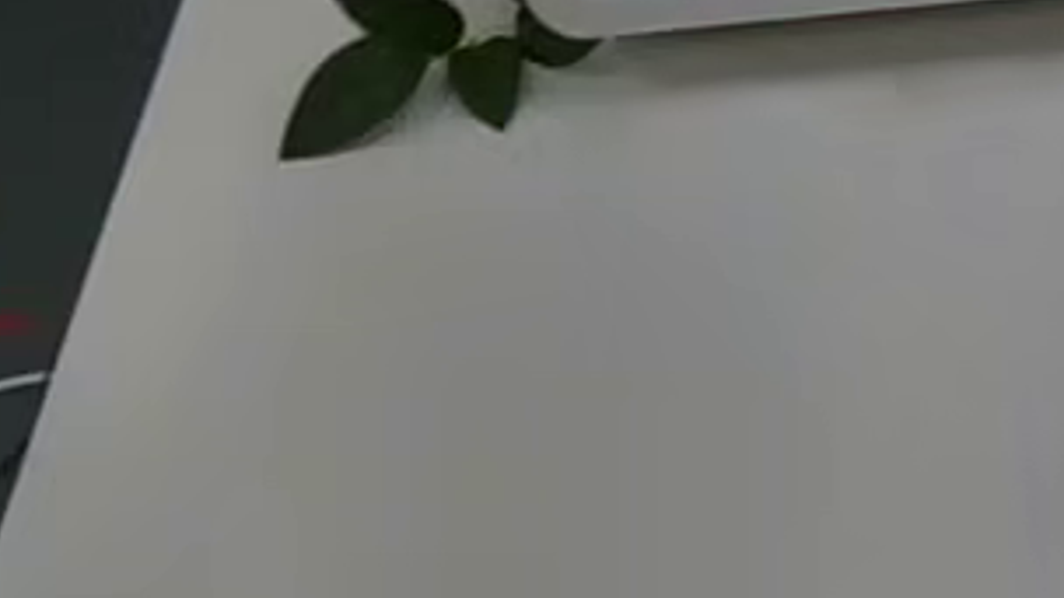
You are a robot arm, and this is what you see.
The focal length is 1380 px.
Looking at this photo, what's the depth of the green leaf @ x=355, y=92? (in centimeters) 57.2 cm
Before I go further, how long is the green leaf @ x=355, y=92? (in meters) 0.067 m
